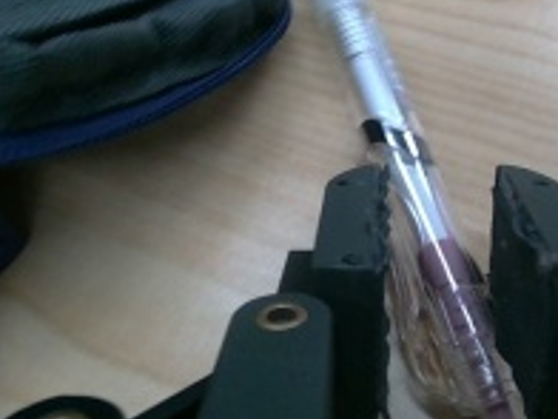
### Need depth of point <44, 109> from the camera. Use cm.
9.3 centimeters

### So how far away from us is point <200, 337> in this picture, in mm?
112 millimeters

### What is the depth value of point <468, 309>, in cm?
8.5 centimeters

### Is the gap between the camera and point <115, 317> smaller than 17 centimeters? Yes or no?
yes

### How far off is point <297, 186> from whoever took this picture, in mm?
124 millimeters

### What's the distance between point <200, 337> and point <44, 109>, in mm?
45 millimeters

